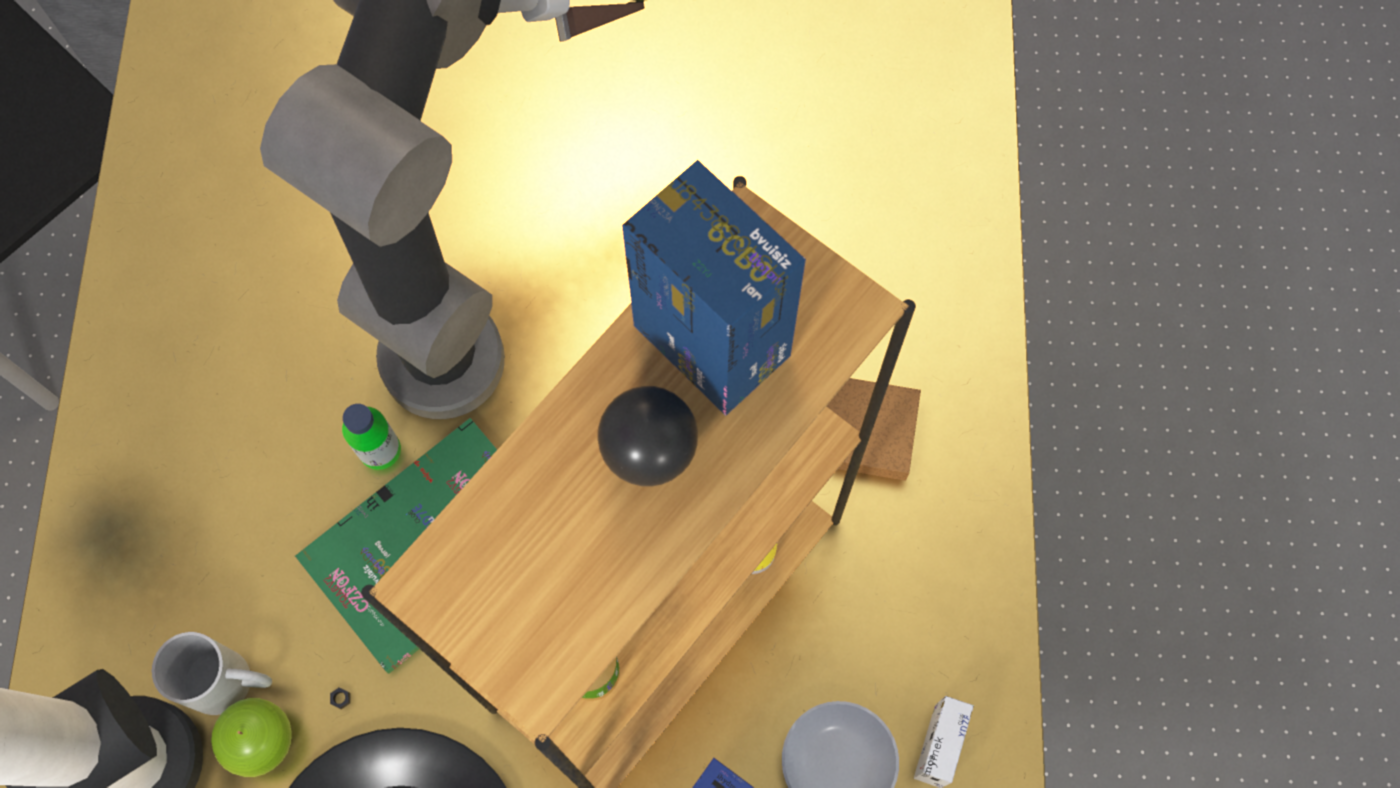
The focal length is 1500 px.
Tell me the distance from the camera to the nut at <335, 694>. (Unit: feet) A rough figure will do. Answer in JSON.
Answer:
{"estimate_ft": 5}
For the box at <943, 742> and the spot at pixel <483, 226>, which is farther from the camera? Answer in JSON.
Answer:
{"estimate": "spot at pixel <483, 226>"}
Compute the depth of the bowl at <840, 749> in camera coordinates. (Unit: feet) A rough figure will do. Answer in JSON.
Answer:
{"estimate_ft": 5}
What's the distance to the mug at <198, 670> from the camera position, in feet? A rough figure will do. Answer in JSON.
Answer:
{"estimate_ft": 5}
